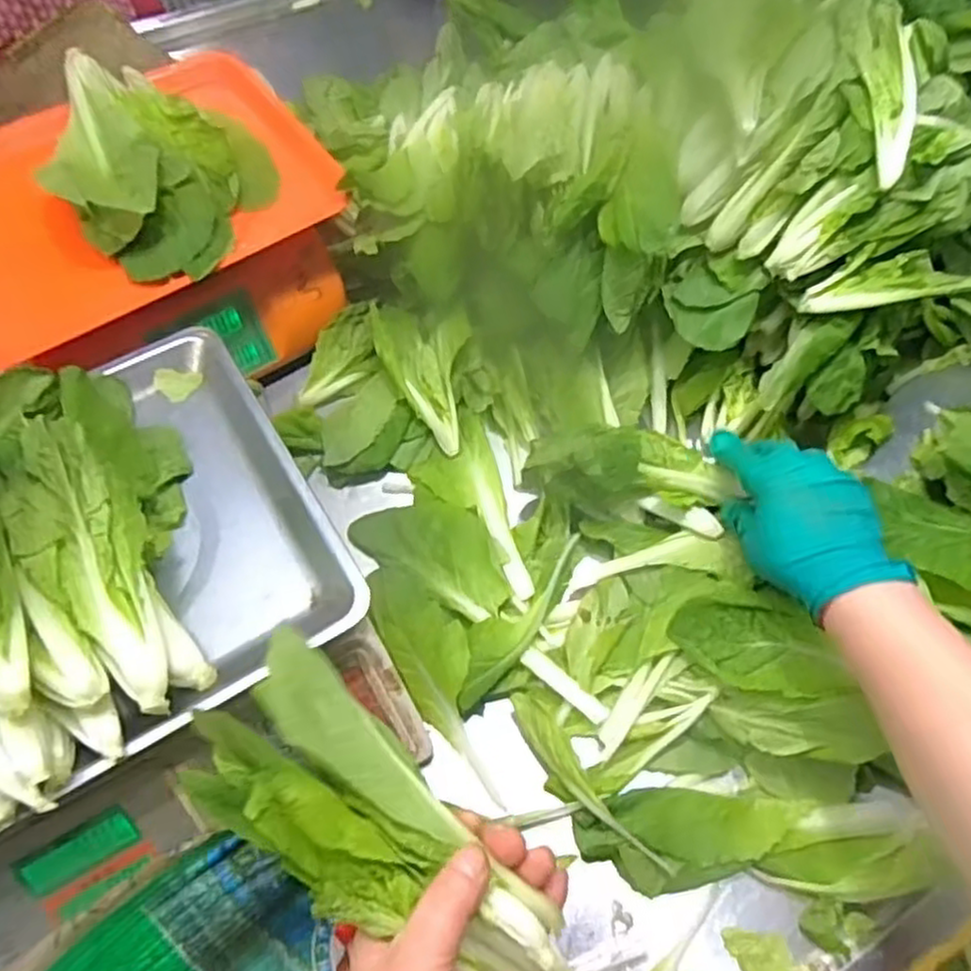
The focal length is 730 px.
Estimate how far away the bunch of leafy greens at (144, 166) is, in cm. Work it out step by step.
Endpoints: (65, 76), (280, 183)
Actual size ≈ 17.8 cm
Size in the image = √((280 - 65)² + (183 - 76)²) = 240 px
Depth = focal length · actual size / size in the image = 730 · 17.8 / 240 = 54.1 cm
